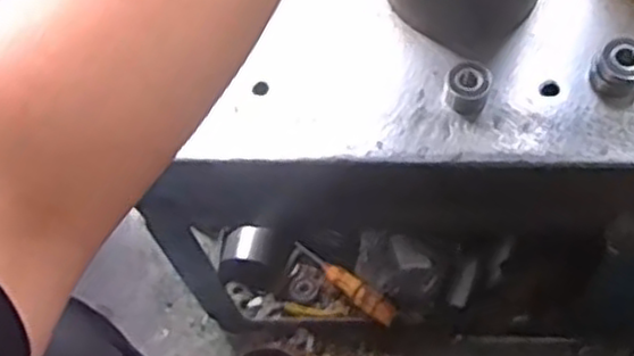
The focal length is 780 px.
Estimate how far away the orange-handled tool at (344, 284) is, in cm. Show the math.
Edge pixels: (295, 244), (396, 314)
True span across the view ≈ 15.2 cm
Apparent span = √((396 - 295)² + (314 - 244)²) = 123 px
Depth = focal length × true span / apparent span = 780 × 15.2 / 123 = 96.4 cm
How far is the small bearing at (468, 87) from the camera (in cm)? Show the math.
Edge pixels: (469, 61), (469, 119)
True span across the view ≈ 4.4 cm
Apparent span = 119 - 61 = 58 px
Depth = focal length × true span / apparent span = 780 × 4.4 / 58 = 59.2 cm
